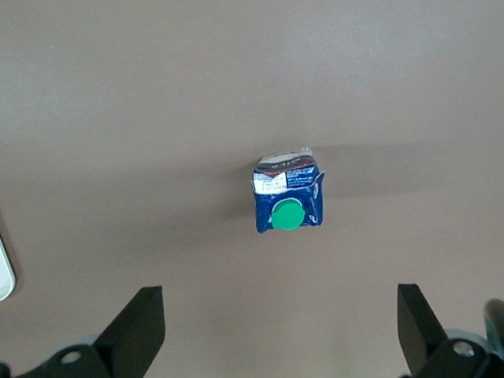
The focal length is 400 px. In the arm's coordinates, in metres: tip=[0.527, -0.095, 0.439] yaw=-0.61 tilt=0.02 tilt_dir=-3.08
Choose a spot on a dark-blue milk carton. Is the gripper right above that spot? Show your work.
Dark-blue milk carton: pixel (287, 180)
Going straight down, the gripper lands at: (298, 174)
Gap right in the image ≈ -0.011 m
Gap up in the image ≈ -0.007 m
Image right, in the arm's axes = (cos(yaw), sin(yaw)) = (cos(-0.61), sin(-0.61)) = (0.820, -0.573)
Image up, in the arm's axes = (-sin(yaw), cos(yaw)) = (0.573, 0.820)
Move = gap right × image right + gap up × image up = -0.011 × (0.820, -0.573) + (-0.007) × (0.573, 0.820) = (-0.013, 0.001) m
Target = tip + move = (0.527, -0.095) + (-0.013, 0.001) = (0.514, -0.094) m
Distance to move = √((-0.013)² + 0.001²) = 0.013 m
Lined up (within 0.02 m)? 0.013 < 0.02, so yes
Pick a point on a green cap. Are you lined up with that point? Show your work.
Green cap: pixel (287, 211)
Going straight down, the gripper lands at: (298, 174)
Gap right in the image ≈ -0.012 m
Gap up in the image ≈ -0.037 m
Image right, in the arm's axes = (cos(yaw), sin(yaw)) = (cos(-0.61), sin(-0.61)) = (0.820, -0.573)
Image up, in the arm's axes = (-sin(yaw), cos(yaw)) = (0.573, 0.820)
Move = gap right × image right + gap up × image up = -0.012 × (0.820, -0.573) + (-0.037) × (0.573, 0.820) = (-0.031, -0.023) m
Target = tip + move = (0.527, -0.095) + (-0.031, -0.023) = (0.496, -0.118) m
Distance to move = √((-0.031)² + (-0.023)²) = 0.039 m
Lined up (within 0.02 m)? 0.039 ≥ 0.02, so no
